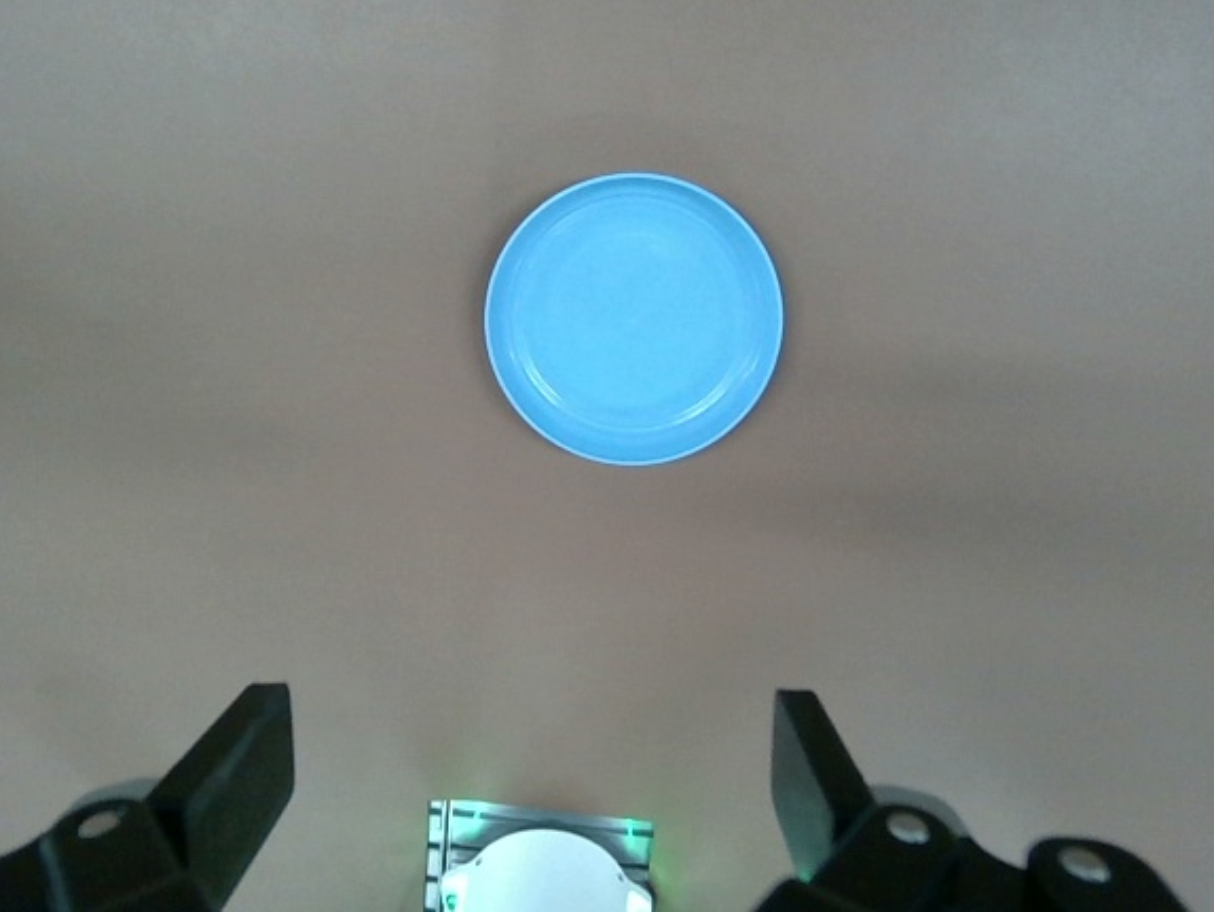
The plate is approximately 19.9 cm in width.
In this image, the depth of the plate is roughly 56.0 cm.
